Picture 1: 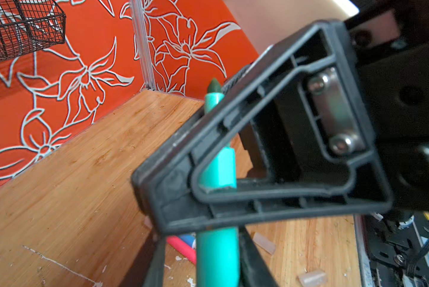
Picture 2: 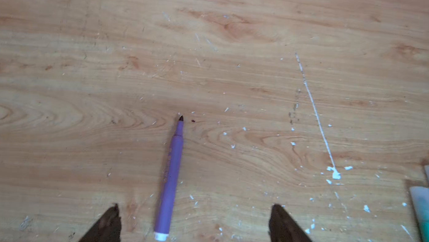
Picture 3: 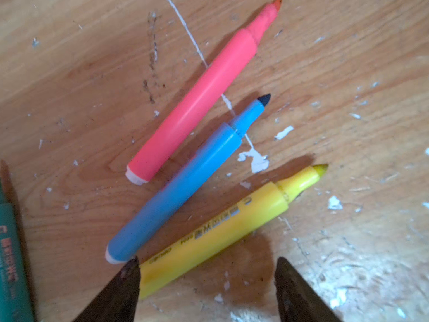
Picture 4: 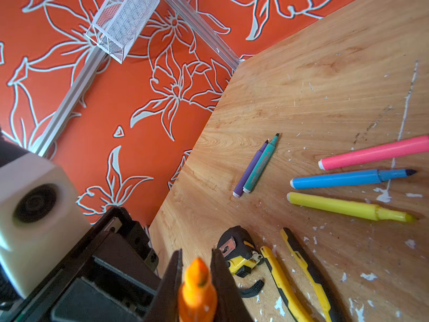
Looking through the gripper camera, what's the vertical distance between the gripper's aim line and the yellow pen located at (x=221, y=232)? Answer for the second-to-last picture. 13 mm up
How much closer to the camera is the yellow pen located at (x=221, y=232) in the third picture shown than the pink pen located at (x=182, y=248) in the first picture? 232 mm
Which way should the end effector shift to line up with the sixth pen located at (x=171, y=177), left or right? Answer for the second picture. Left
